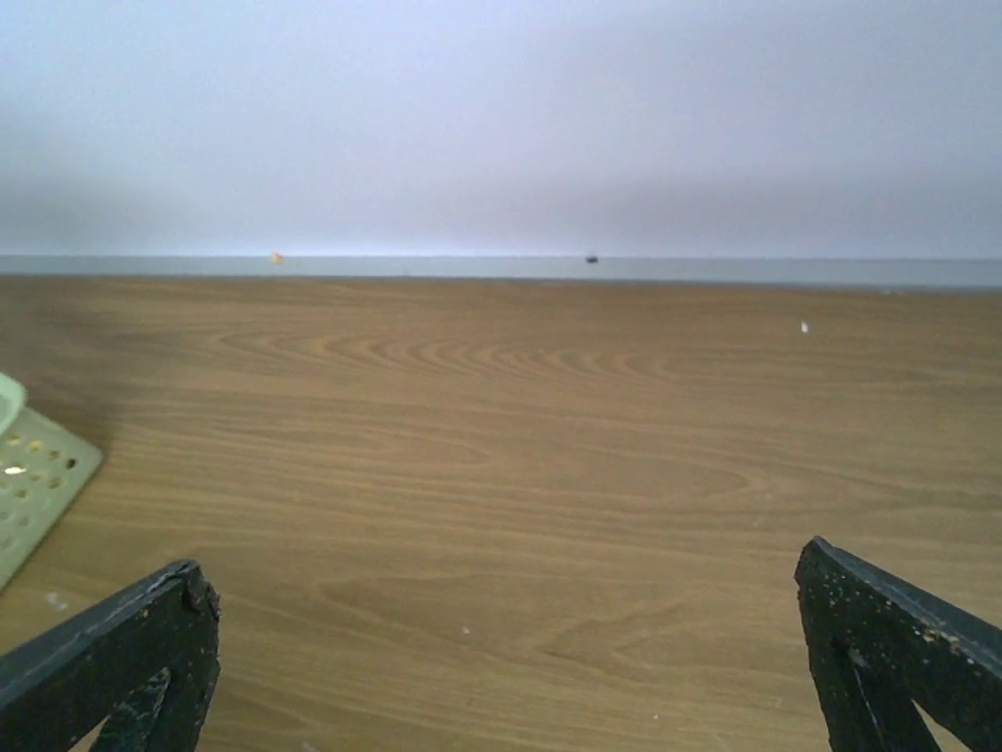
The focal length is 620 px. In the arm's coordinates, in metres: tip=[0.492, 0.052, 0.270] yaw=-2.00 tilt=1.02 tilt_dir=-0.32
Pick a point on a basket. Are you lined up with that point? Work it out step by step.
Basket: pixel (47, 462)
Where the gripper would land if it went straight down: (596, 700)
Gap right in the picture ≈ -0.345 m
Gap up in the picture ≈ 0.141 m
Picture right, in the arm's axes = (cos(yaw), sin(yaw)) = (cos(-2.00), sin(-2.00)) = (-0.416, -0.909)
Picture up, in the arm's axes = (-sin(yaw), cos(yaw)) = (0.909, -0.416)
Move = gap right · picture right + gap up · picture up = -0.345 · (-0.416, -0.909) + 0.141 · (0.909, -0.416) = (0.272, 0.255) m
New position = tip + move = (0.492, 0.052) + (0.272, 0.255) = (0.764, 0.307) m
Distance to move = √(0.272² + 0.255²) = 0.373 m
Lined up (within 0.02 m)? 0.373 ≥ 0.02, so no
